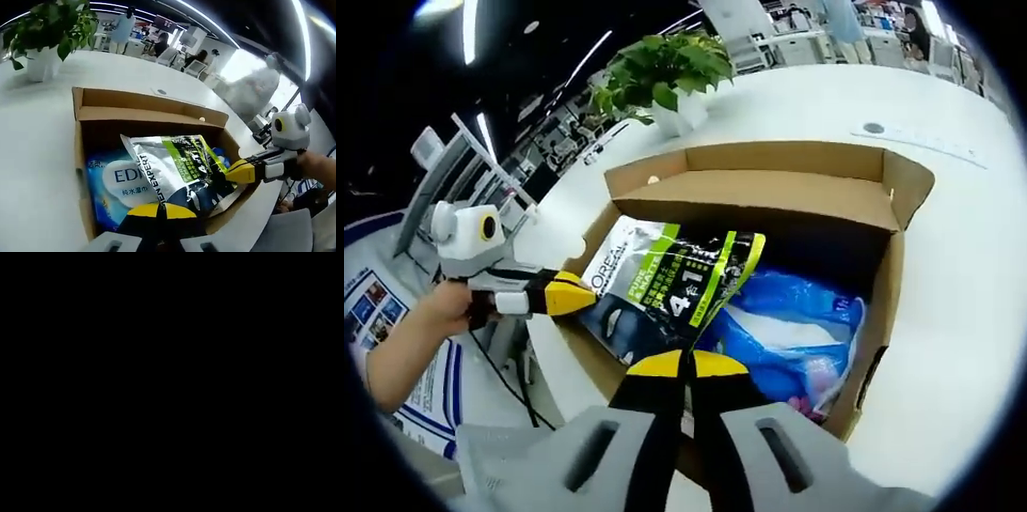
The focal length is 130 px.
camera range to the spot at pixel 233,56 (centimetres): 432.5
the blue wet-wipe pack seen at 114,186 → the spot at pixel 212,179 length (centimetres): 13.1
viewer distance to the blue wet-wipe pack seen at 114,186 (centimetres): 13.8
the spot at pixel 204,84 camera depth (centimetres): 115.2
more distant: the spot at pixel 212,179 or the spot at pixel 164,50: spot at pixel 164,50
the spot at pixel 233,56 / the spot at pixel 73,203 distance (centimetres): 591.2
